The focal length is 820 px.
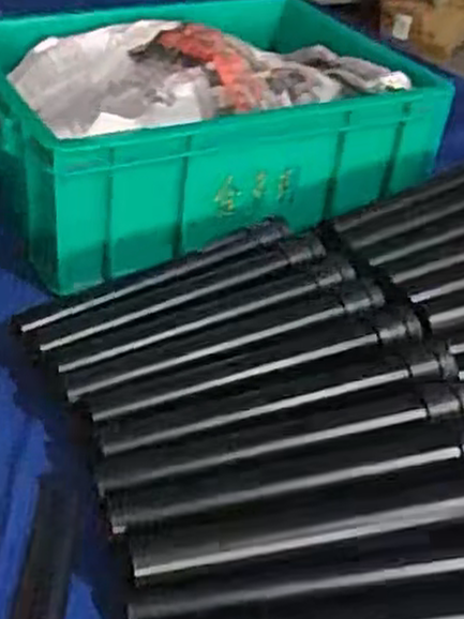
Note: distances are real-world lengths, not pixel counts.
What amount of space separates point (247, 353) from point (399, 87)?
32.0 cm

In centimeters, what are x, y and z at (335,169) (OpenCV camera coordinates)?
(9.5, -12.9, 74.3)

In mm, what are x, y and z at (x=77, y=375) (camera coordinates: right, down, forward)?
(-103, 43, 548)

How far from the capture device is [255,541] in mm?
458

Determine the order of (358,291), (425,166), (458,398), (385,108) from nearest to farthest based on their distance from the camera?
(458,398)
(358,291)
(385,108)
(425,166)

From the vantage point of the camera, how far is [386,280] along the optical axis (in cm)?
63.9

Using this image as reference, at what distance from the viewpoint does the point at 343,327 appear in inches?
23.68

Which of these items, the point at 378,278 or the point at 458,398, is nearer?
the point at 458,398

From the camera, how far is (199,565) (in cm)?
45.0

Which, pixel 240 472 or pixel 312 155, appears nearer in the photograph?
pixel 240 472

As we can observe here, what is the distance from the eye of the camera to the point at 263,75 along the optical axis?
748 mm

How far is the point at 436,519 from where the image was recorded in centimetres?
48.5

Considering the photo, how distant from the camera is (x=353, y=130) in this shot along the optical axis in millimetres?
710

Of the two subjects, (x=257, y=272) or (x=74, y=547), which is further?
(x=257, y=272)

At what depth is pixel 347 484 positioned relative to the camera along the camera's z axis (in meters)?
0.49

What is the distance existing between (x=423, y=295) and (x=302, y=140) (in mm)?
171

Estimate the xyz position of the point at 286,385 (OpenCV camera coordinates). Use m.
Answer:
(0.036, 0.049, 0.552)

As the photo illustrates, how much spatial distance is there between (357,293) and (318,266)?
4.2 centimetres

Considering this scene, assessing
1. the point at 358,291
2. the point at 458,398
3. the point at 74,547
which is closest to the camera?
the point at 74,547

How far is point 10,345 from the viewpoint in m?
0.58

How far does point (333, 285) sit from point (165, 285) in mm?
129

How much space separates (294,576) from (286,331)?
0.591ft

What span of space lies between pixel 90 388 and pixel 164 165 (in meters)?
0.20
